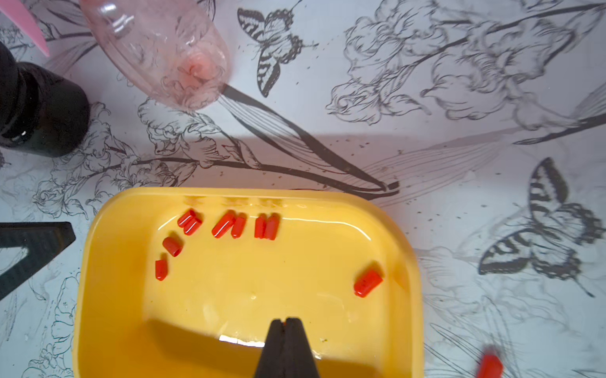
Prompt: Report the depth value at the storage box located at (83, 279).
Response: 19.7 cm

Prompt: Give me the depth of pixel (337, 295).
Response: 22.0 cm

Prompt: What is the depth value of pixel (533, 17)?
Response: 21.6 cm

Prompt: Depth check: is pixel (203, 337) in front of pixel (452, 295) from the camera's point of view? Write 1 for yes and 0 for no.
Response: 0

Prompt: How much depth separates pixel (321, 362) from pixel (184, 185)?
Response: 4.5 cm

